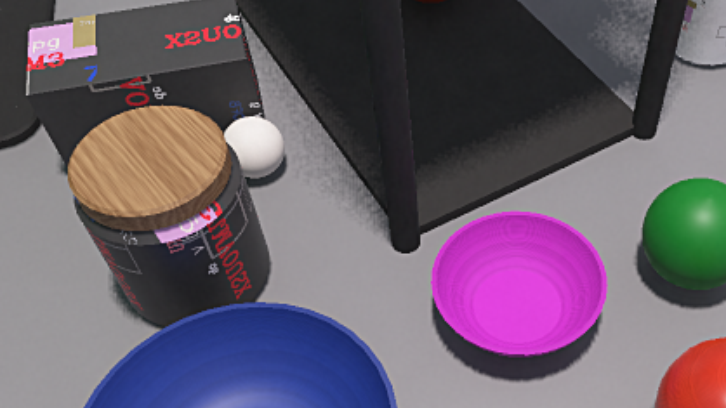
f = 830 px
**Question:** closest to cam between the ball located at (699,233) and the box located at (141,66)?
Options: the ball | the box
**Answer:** the ball

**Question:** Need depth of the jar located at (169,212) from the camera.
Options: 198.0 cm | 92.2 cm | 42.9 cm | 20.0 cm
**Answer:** 42.9 cm

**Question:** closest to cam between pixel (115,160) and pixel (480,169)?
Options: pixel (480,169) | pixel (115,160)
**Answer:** pixel (115,160)

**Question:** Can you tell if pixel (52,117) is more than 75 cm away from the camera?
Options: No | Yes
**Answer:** No

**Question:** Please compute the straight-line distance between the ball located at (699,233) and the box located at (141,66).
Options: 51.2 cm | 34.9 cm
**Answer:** 34.9 cm

